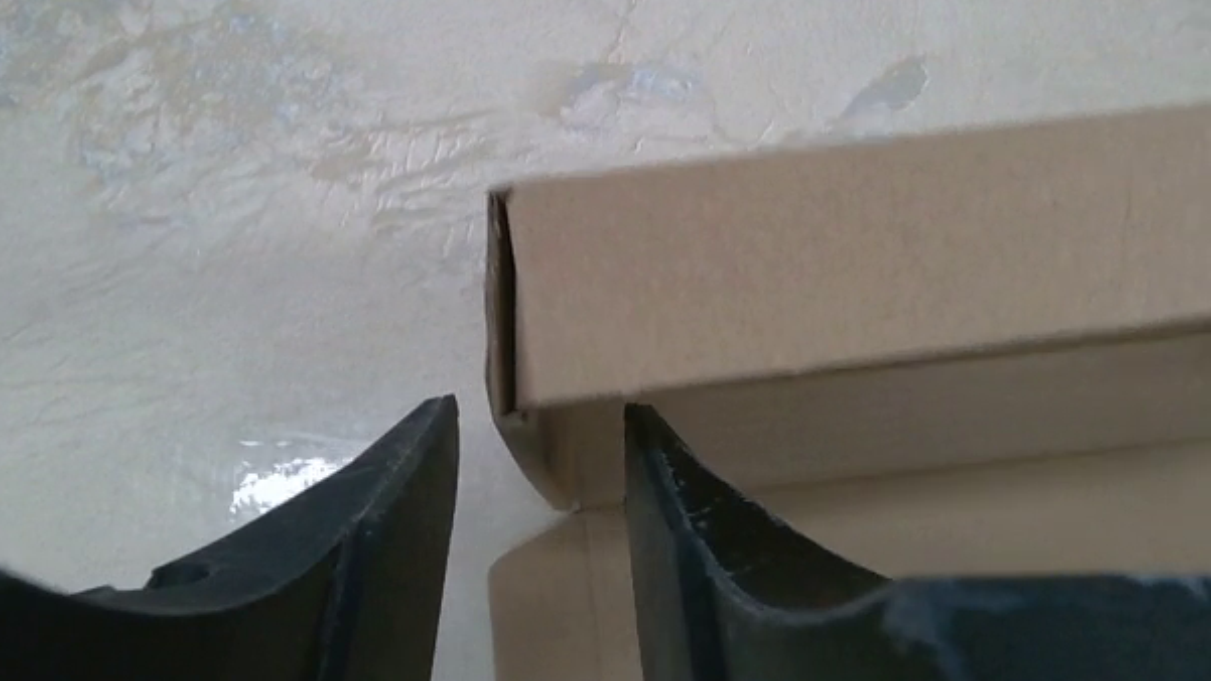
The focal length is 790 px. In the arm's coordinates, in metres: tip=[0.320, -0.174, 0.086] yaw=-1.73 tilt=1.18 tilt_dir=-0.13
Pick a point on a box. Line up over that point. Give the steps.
Box: pixel (935, 343)
Going straight down, the gripper lands at: (539, 424)
Offset right in the image ≈ 0.051 m
Offset up in the image ≈ -0.002 m
Image right, in the arm's axes = (cos(yaw), sin(yaw)) = (cos(-1.73), sin(-1.73)) = (-0.159, -0.987)
Image up, in the arm's axes = (-sin(yaw), cos(yaw)) = (0.987, -0.159)
Move = offset right × image right + offset up × image up = 0.051 × (-0.159, -0.987) + (-0.002) × (0.987, -0.159) = (-0.010, -0.050) m
New position = tip + move = (0.320, -0.174) + (-0.010, -0.050) = (0.310, -0.224) m
Length of the move = √((-0.010)² + (-0.050)²) = 0.051 m
Lined up to begin with (within 0.02 m)? 0.051 ≥ 0.02, so no
